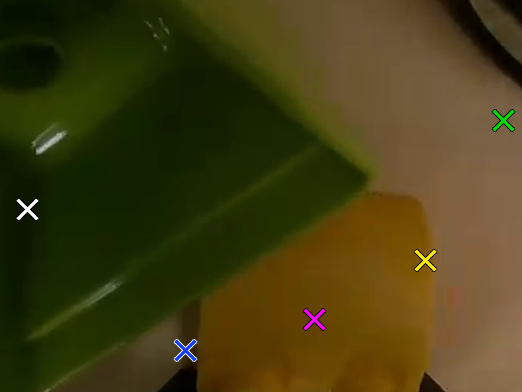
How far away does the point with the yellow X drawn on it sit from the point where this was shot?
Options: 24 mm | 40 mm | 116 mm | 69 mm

69 mm

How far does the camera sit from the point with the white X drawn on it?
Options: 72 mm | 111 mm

72 mm

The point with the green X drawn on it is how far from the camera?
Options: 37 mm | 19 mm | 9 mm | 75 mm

75 mm

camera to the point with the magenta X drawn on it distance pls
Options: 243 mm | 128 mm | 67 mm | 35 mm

67 mm

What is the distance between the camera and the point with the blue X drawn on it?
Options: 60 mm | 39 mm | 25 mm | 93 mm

93 mm

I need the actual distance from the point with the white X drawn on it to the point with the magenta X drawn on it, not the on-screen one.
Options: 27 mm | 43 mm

43 mm

